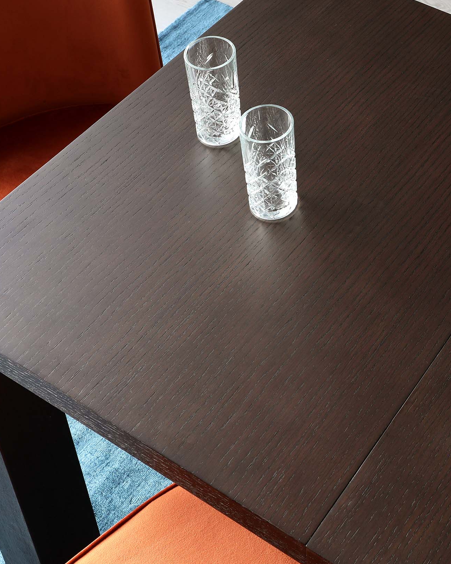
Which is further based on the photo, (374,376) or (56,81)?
(56,81)

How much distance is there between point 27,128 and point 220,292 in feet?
2.72

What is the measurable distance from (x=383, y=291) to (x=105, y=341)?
0.32 meters

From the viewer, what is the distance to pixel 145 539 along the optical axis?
3.48 feet

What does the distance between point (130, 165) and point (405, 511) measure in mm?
576

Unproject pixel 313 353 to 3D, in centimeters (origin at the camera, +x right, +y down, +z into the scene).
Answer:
(9, 8, 91)

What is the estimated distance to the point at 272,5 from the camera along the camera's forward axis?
4.32 feet

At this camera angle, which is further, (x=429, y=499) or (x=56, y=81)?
(x=56, y=81)

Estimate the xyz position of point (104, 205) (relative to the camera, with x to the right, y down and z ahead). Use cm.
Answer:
(-16, -10, 108)

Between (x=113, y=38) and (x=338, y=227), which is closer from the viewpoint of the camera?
(x=338, y=227)

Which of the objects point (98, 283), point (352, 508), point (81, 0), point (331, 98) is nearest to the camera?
point (352, 508)

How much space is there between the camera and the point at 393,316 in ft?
3.09

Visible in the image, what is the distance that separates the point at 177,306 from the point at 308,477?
254mm

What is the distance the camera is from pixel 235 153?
44.4 inches

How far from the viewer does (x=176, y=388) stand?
2.93 feet

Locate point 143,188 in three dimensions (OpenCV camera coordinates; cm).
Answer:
(-11, -12, 109)

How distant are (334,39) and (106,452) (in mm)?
917

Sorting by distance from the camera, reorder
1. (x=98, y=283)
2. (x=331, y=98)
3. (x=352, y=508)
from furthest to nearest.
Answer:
(x=331, y=98), (x=98, y=283), (x=352, y=508)

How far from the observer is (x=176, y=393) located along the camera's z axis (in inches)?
35.1

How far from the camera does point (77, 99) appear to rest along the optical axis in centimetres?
167

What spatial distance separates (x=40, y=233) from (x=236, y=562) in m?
0.47

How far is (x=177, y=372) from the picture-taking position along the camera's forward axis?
906 millimetres

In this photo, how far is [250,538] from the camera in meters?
1.05
